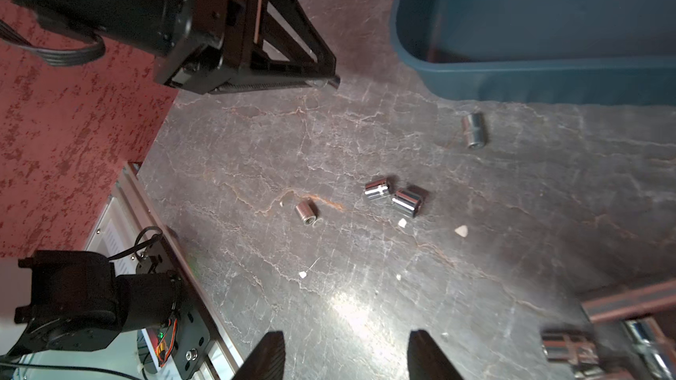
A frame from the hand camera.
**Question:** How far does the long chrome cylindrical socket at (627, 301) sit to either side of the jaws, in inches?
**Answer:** right: 6.4 in

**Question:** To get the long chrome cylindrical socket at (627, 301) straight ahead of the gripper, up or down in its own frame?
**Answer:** down

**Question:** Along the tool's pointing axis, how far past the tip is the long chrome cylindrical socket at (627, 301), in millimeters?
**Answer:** about 50 mm

